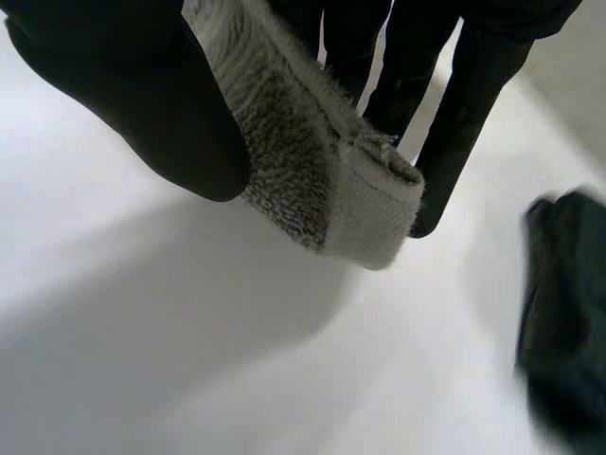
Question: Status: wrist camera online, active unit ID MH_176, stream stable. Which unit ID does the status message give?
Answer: The status message gives the unit ID MH_176.

Question: How far is it from the dark cloth at (563, 303) over to the spot at (480, 245), in cm?
Answer: 6.2

Question: What distance separates the spot at (566, 431) from the camera, in cm?
Answer: 20.8

Question: please estimate depth for the dark cloth at (563, 303)
Use cm.
Answer: 22.4

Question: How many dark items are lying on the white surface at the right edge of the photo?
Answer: There is one dark item lying at the right edge.

Question: Need to know the nearer one: the spot at (563, 439) or the spot at (467, 211).
Answer: spot at (563, 439)

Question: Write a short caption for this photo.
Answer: A black robotic hand holds a fuzzy grey cloth above a white surface.

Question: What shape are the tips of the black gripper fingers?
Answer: The tips of the black fingers are rounded.

